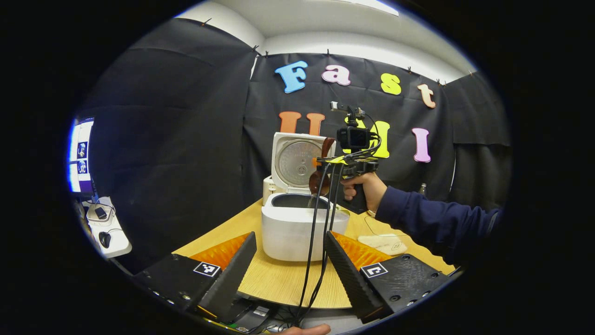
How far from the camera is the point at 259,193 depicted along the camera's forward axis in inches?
39.45

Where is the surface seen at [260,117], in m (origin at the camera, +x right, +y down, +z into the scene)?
(-0.252, -0.411, 0.933)

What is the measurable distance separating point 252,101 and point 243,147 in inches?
15.17

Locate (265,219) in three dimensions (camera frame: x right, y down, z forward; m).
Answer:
(-0.070, 0.123, 0.301)

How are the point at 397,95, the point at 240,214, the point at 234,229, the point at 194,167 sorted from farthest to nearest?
1. the point at 397,95
2. the point at 194,167
3. the point at 240,214
4. the point at 234,229

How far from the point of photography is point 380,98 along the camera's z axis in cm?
80.4

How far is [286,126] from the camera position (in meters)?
0.94

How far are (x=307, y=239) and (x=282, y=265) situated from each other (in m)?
0.13

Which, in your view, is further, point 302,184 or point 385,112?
point 385,112

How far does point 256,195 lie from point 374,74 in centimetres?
135.2

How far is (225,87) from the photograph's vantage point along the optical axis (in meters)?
0.72

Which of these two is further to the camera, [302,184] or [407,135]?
[407,135]

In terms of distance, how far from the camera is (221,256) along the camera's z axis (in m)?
0.09

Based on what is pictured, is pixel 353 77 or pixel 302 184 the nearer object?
pixel 302 184

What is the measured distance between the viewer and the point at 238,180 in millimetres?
964

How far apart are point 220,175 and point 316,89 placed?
913 mm

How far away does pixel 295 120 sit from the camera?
92.9 cm

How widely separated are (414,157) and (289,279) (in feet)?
3.48

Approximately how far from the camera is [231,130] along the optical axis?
0.85 metres

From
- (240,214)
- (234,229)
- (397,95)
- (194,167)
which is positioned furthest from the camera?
(397,95)

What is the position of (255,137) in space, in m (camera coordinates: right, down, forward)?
(-0.280, -0.244, 0.944)

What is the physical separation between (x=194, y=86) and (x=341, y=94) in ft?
3.06

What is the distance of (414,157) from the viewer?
0.79 meters
